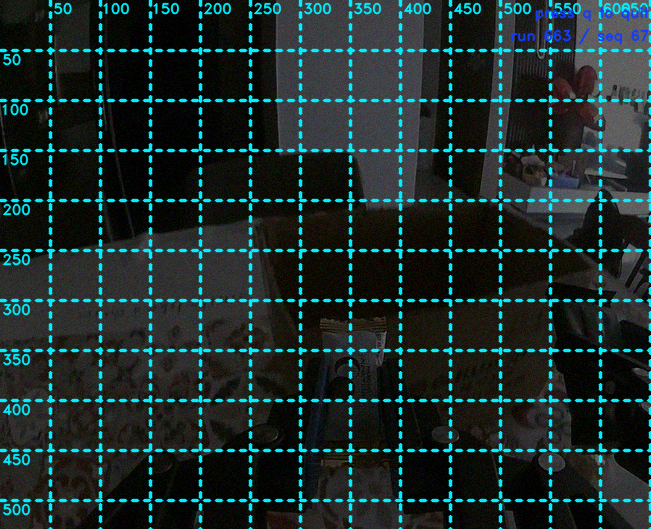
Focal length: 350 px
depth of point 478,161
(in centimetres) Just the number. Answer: 272.7
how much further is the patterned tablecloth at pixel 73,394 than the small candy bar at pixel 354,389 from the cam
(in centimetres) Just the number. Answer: 18.6
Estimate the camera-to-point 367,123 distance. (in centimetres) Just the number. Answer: 134.5
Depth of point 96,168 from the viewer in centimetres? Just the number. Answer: 129.3
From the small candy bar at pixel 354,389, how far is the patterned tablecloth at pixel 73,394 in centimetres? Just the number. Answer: 36.1
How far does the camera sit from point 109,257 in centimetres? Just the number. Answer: 57.1
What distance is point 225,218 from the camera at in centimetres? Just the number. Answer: 66.5
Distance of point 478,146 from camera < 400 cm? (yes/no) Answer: yes
